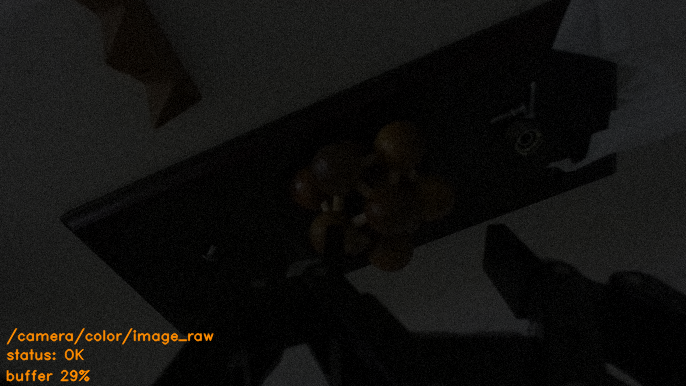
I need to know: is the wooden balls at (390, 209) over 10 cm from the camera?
yes
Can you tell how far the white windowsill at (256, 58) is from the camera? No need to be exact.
18 cm
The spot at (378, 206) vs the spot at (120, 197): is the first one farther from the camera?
no
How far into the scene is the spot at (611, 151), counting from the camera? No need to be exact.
18 cm
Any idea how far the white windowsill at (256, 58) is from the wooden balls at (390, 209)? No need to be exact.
9 cm
